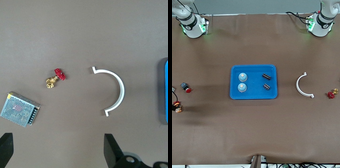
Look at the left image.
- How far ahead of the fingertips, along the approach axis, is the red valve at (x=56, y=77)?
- 0.410 meters
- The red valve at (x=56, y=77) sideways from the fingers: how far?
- left by 0.034 meters
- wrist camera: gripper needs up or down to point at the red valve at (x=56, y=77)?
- up
